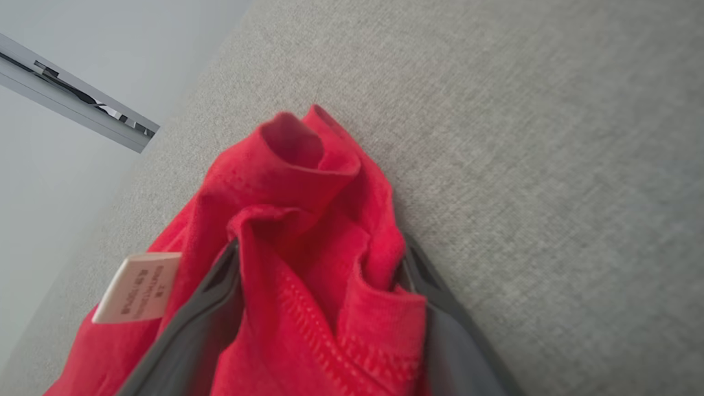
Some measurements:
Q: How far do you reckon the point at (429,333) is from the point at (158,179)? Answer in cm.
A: approximately 23.1 centimeters
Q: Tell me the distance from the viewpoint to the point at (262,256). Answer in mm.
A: approximately 101 millimeters
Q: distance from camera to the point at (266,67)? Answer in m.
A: approximately 0.203 meters
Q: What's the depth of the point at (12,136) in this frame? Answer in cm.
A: approximately 53.0 centimeters
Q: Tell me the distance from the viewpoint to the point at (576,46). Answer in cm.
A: approximately 10.0 centimeters
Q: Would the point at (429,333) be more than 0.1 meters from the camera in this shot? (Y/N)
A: N
